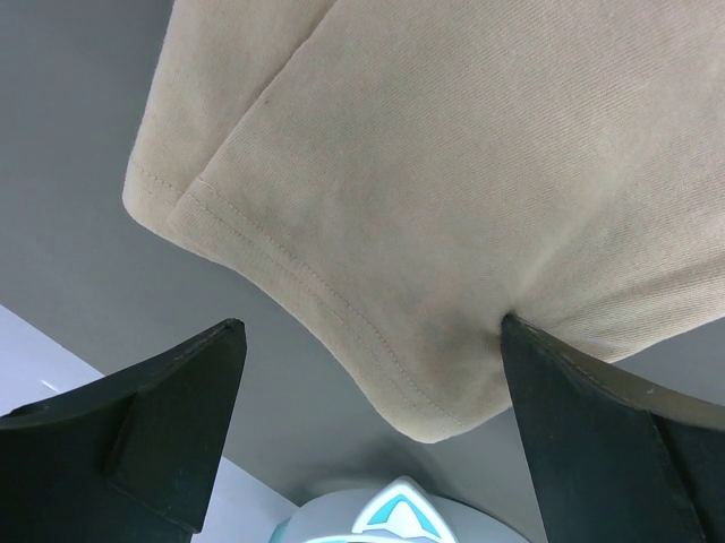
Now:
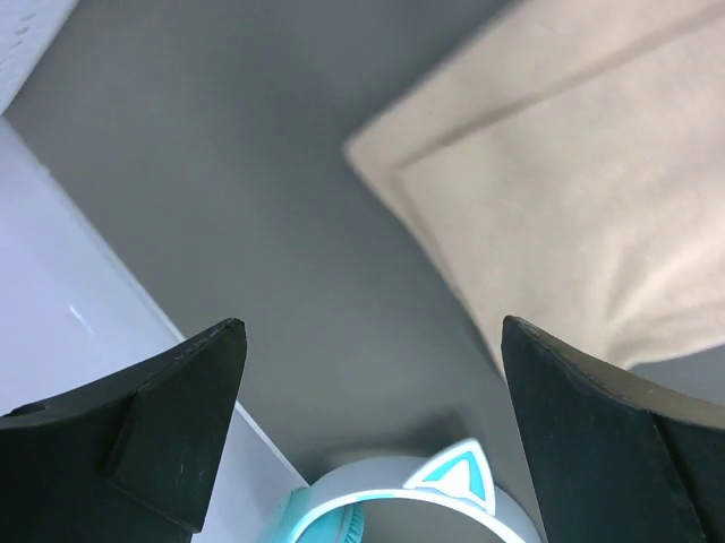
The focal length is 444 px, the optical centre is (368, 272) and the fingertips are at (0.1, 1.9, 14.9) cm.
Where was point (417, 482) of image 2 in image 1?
[363, 526]
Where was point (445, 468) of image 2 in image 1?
[387, 510]
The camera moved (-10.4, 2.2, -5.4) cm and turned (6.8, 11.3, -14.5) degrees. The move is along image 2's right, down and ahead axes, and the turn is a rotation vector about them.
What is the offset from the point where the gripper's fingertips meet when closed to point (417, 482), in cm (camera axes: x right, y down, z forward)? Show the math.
In image 1: (363, 526)
Lens distortion: small
With the camera's turn undone = (363, 526) rotated by (-6.8, -11.3, 14.5) degrees = (191, 590)
Shift in x = 191 - 417 = -226 px
Pixels from centre = 191 - 368 = -177 px
Depth = (focal length * move right - pixels from centre * move ahead) / shift = (444 * (-10.4) - (-177) * (-5.4)) / (-226) = (-4617.6 - 955.8) / (-226) = -5573.4 / (-226) = 24.7 cm
Right of the camera = (x - centre x) * depth / focal length = (417 - 368) * 24.7 / 444 = 2.7 cm
Down from the camera = (y - centre y) * depth / focal length = (482 - 272) * 24.7 / 444 = 11.7 cm
Offset = (right, down, depth) - fingertips = (2.7, 11.7, 24.7) - (0.1, 1.9, 14.9) = (2.6, 9.8, 9.8) cm
Between the fingers? no
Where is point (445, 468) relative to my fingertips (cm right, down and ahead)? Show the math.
In image 1: (387, 510)
Lens distortion: small
With the camera's turn undone = (387, 510) rotated by (-6.8, -11.3, 14.5) degrees = (224, 575)
Shift in x = 224 - 445 = -221 px
Pixels from centre = 224 - 368 = -144 px
Depth = (focal length * move right - pixels from centre * move ahead) / shift = (444 * (-10.4) - (-144) * (-5.4)) / (-221) = (-4617.6 - 777.6) / (-221) = -5395.2 / (-221) = 24.4 cm
Right of the camera = (x - centre x) * depth / focal length = (445 - 368) * 24.4 / 444 = 4.2 cm
Down from the camera = (y - centre y) * depth / focal length = (468 - 272) * 24.4 / 444 = 10.8 cm
Offset = (right, down, depth) - fingertips = (4.2, 10.8, 24.4) - (0.1, 1.9, 14.9) = (4.1, 8.9, 9.5) cm
Between the fingers? no
